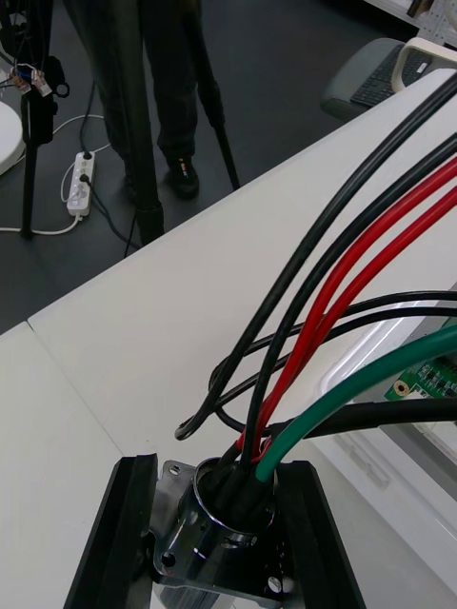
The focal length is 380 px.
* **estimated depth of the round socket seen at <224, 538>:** 8.5 cm
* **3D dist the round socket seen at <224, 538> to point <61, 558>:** 28.5 cm
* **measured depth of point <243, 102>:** 175.6 cm
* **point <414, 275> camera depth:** 46.5 cm
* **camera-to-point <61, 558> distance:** 29.1 cm
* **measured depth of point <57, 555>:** 29.2 cm
